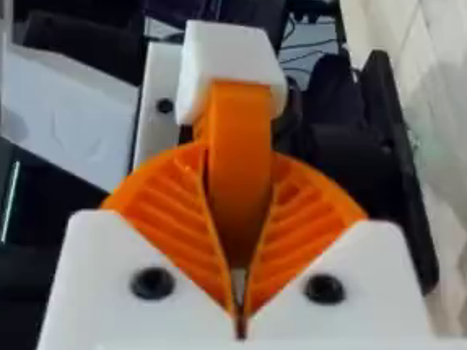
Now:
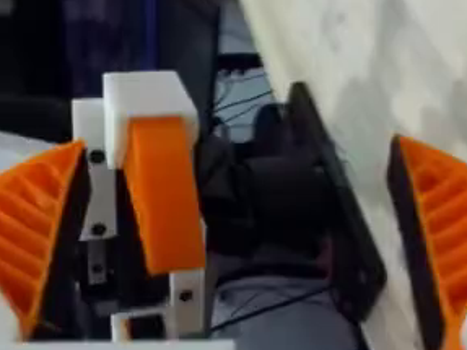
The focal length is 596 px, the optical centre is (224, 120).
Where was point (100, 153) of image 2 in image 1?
[168, 104]
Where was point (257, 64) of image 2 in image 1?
[333, 15]
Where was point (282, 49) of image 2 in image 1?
[366, 11]
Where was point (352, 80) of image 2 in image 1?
[442, 63]
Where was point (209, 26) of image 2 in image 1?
out of view
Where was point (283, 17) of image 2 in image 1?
out of view
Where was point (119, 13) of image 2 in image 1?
out of view
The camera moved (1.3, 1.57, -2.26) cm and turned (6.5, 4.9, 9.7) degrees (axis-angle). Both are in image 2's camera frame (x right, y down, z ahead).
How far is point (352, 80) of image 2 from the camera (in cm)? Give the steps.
In image 1: (442, 63)
Lens distortion: small
Without the rotation = (442, 63) rotated by (-6.5, -4.9, -9.7) degrees = (378, 101)
Disparity in x = 378 - 352 = 26 px
Pixels from centre = 378 - 224 = 154 px
Depth = (focal length × move right - pixels from centre × move ahead) / disparity = (596 × 1.3 - 154 × (-2.26)) / 26 = (774.8 - (-348.04)) / 26 = 1122.84 / 26 = 43.2 cm
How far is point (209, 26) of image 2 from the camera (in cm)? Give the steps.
In image 1: out of view, so can't triangulate
Depth ≈ 98.2 cm
